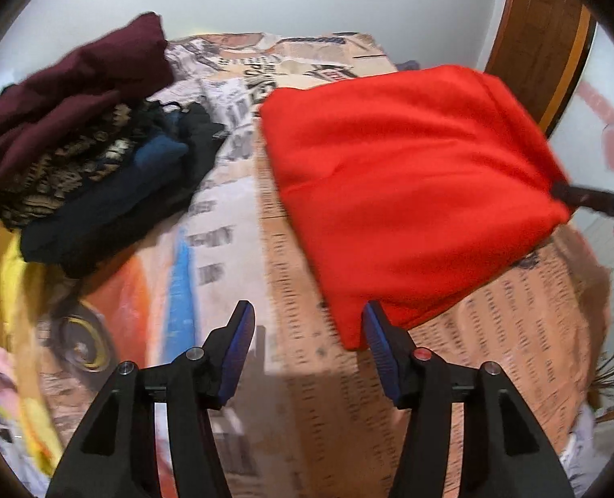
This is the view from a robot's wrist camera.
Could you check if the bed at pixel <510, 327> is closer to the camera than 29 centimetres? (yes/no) yes
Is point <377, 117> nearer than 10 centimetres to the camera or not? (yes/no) no
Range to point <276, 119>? approx. 18.7 centimetres
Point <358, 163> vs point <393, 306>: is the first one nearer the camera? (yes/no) no
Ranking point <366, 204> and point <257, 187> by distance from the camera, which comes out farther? point <257, 187>
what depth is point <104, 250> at approx. 22.3 centimetres
